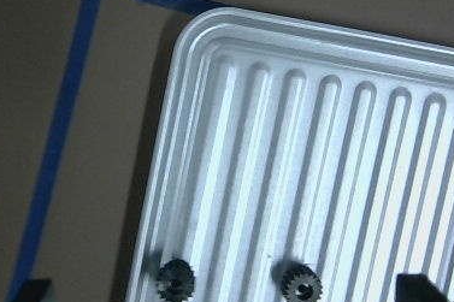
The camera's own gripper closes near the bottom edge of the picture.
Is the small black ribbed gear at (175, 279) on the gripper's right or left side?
left

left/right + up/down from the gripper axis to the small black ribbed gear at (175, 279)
left 1.5 cm; down 6.0 cm

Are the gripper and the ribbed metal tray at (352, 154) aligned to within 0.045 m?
no

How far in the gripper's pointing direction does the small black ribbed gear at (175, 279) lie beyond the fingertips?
14.1 cm

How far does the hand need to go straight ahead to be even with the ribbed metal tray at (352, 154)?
15.3 cm

